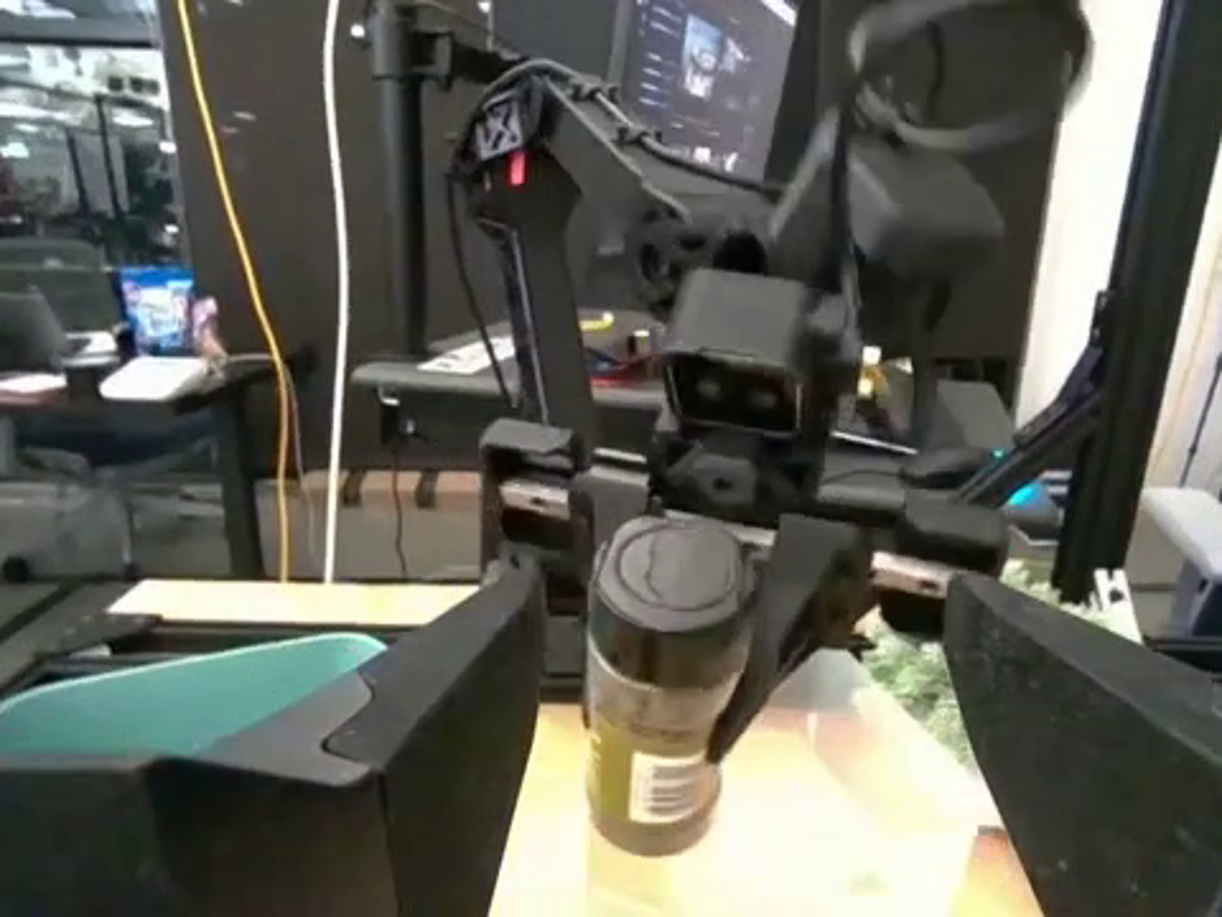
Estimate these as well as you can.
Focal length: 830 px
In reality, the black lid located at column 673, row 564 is 3.9 cm wide.
